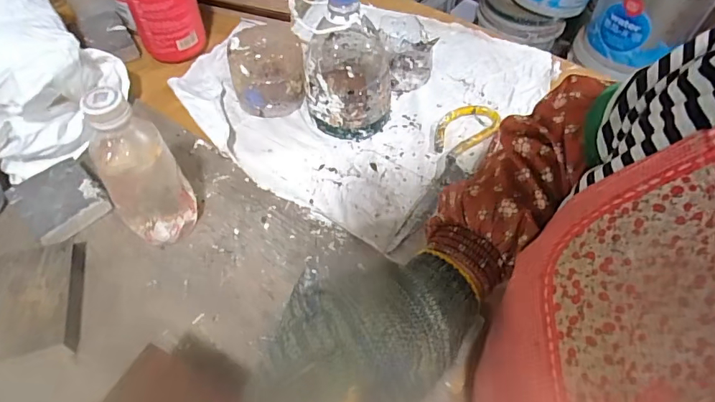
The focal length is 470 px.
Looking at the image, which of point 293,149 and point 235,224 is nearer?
point 235,224

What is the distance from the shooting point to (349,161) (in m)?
0.527

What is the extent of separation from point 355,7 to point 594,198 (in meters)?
0.294

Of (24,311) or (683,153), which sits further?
(24,311)

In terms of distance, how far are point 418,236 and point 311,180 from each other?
13.5cm

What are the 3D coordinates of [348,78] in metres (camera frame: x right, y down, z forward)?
(-0.010, -0.129, 0.480)

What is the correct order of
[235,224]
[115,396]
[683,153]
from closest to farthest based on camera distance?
[683,153], [115,396], [235,224]

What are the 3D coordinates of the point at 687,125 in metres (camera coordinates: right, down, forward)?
(0.171, -0.039, 0.240)

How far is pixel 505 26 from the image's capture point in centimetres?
144.8

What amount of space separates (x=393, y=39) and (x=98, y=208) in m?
0.393

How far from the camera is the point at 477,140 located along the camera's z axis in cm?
54.2

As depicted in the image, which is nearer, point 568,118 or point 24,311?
point 568,118

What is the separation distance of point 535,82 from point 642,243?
0.434 m

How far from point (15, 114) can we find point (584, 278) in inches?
20.44

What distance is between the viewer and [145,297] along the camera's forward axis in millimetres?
425

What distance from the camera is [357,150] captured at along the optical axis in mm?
535

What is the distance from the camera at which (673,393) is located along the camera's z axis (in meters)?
0.185

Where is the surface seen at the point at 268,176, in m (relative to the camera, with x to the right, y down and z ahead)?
(-0.098, -0.028, 0.514)

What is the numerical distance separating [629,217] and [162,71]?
0.585m

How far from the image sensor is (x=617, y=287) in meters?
0.238

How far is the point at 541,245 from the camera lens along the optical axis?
29.9 cm

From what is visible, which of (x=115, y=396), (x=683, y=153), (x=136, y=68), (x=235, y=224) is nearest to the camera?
(x=683, y=153)

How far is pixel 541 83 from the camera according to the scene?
617 millimetres
